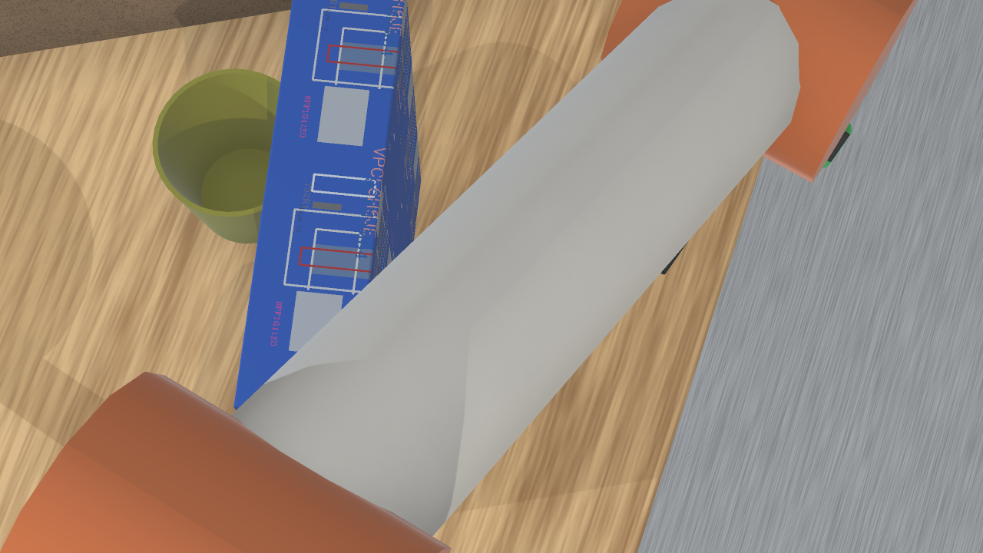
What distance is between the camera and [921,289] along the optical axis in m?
2.005

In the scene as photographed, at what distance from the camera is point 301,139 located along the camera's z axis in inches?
37.43

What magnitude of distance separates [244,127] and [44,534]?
755 millimetres

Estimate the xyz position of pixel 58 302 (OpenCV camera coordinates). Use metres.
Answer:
(-0.264, 0.016, 1.212)

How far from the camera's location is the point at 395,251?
1.081 m

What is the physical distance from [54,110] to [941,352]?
3.440ft

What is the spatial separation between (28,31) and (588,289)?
73.2cm

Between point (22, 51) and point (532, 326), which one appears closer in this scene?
point (532, 326)

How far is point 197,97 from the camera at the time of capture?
1.171 m

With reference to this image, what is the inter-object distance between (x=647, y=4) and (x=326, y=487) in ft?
0.898

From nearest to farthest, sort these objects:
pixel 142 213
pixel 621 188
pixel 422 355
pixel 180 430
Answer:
pixel 180 430 → pixel 422 355 → pixel 621 188 → pixel 142 213

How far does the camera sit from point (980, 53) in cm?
208.3

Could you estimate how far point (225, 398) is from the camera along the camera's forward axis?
1.195 m

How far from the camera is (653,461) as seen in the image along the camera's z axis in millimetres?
1186

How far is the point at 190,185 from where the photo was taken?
3.958ft

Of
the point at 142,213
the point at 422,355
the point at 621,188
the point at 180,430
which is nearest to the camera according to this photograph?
the point at 180,430

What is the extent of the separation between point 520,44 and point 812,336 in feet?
2.662

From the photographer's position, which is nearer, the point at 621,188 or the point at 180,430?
the point at 180,430

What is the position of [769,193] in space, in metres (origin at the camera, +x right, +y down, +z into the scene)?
(0.285, -0.085, 2.035)

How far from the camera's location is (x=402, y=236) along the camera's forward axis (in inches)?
44.23

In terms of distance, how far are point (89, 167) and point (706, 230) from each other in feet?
1.267

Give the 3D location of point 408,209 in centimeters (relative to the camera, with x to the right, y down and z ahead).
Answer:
(-4.8, -3.9, 114.6)
